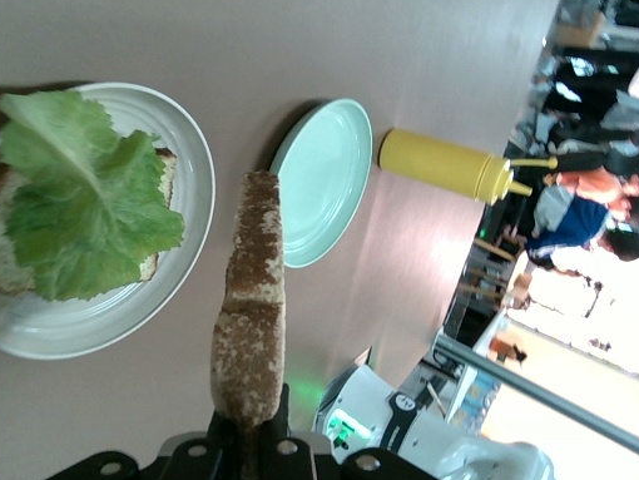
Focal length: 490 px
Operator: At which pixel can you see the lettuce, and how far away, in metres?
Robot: (82, 198), 0.299 m
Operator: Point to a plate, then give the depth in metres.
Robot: (197, 161), 0.395 m
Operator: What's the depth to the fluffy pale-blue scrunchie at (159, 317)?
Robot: I can't answer that: there isn't a fluffy pale-blue scrunchie in the photo.
